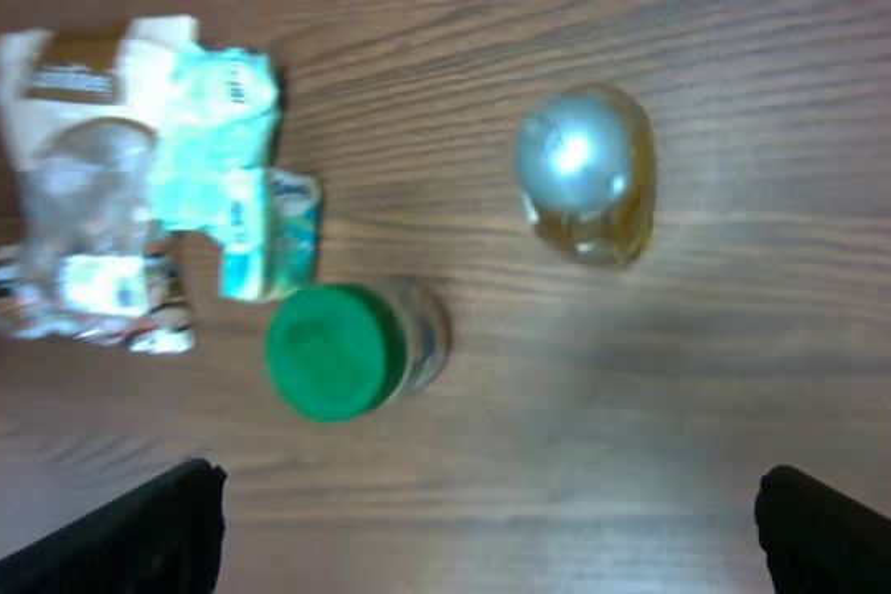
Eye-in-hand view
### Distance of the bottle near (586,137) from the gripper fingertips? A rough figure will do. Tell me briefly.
Close to 3 inches.

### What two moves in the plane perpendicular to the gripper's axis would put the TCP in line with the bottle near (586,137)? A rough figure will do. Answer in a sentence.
Go 1 inch right and 2 inches up.

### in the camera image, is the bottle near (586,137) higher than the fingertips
Yes.

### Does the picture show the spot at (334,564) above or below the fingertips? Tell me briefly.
In the picture, the spot at (334,564) is below the fingertips.

